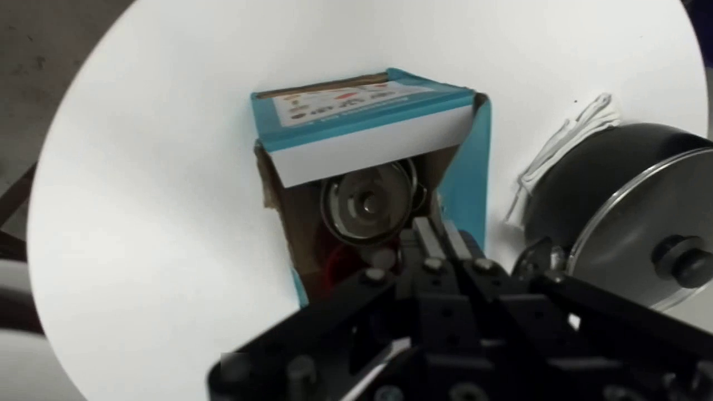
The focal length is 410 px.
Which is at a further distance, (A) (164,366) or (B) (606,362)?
(A) (164,366)

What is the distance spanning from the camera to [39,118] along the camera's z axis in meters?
1.023

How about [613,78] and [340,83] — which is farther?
[613,78]

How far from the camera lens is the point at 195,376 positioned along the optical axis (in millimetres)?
538

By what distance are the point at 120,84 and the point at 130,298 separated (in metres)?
0.241

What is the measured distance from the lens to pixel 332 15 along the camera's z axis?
387 millimetres

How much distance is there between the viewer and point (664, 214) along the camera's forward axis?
44.0cm

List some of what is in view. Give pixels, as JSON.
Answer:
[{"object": "shaker", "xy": [383, 257]}, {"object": "silver pot", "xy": [413, 183]}, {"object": "lid", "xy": [360, 197]}, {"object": "mug", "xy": [340, 261]}]

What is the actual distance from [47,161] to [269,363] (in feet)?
1.318

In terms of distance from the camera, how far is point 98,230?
0.418 m

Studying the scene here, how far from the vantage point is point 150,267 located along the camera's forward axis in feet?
1.479

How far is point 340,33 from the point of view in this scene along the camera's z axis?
0.397 meters

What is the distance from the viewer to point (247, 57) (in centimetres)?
38.2

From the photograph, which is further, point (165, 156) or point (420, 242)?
point (165, 156)

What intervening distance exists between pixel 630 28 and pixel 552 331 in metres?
0.541

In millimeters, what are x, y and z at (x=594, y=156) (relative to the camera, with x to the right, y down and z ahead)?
(280, -52, 483)

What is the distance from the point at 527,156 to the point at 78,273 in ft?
1.773

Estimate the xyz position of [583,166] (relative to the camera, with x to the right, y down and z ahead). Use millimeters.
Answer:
(268, -41, 483)
